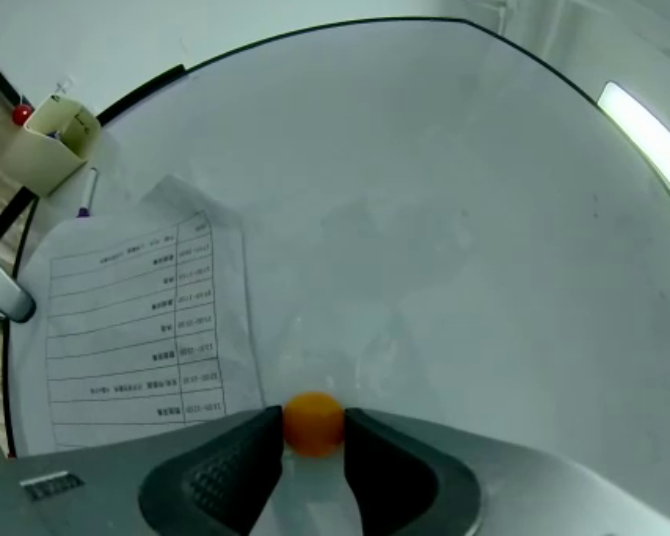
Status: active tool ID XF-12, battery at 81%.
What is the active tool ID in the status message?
XF-12
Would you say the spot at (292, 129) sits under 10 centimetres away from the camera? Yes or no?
no
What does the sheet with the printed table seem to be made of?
Paper
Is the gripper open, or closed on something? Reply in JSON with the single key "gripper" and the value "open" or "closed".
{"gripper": "closed"}
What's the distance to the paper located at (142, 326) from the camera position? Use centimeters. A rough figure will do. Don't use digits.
twelve centimetres
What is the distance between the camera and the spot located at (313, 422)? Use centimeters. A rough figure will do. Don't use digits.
ten centimetres
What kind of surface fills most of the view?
A smooth, whitish board or tabletop
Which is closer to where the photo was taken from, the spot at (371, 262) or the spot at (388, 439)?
the spot at (388, 439)
